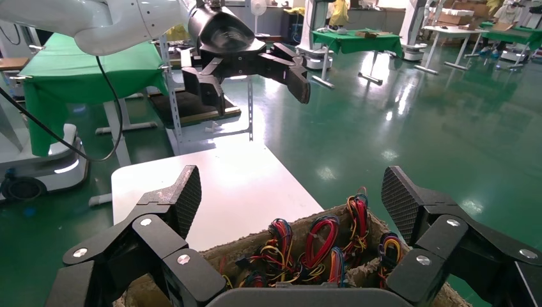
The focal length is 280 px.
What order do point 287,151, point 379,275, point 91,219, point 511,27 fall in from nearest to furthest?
point 379,275 < point 91,219 < point 287,151 < point 511,27

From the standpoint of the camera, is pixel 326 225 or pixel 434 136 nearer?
pixel 326 225

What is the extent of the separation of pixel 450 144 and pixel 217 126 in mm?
1887

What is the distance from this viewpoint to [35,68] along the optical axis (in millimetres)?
1265

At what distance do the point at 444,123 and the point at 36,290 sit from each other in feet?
10.277

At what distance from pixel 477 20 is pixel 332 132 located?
3.920 meters

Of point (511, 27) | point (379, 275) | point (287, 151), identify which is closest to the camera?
point (379, 275)

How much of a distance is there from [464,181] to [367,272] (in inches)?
75.19

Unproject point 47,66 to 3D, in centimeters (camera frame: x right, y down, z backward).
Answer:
(-105.5, -42.4, -129.2)

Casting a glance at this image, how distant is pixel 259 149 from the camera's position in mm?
1057

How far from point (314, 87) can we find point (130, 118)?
1986 millimetres

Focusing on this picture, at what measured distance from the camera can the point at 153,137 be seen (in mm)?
2375

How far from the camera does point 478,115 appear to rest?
109.07 inches

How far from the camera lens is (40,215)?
1596mm

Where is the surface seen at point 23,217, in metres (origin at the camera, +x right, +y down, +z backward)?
(-1.431, 0.347, -1.583)

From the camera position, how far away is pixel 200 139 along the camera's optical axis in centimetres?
183.1

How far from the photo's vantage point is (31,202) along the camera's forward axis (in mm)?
1680

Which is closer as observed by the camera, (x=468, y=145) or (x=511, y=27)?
(x=468, y=145)

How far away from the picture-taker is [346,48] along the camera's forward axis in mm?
3034

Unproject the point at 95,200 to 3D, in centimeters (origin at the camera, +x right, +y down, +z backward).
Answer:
(-106.7, 26.4, -166.4)

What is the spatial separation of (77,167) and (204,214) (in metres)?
1.403

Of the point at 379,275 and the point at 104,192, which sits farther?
the point at 104,192

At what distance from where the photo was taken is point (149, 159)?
211.2 centimetres
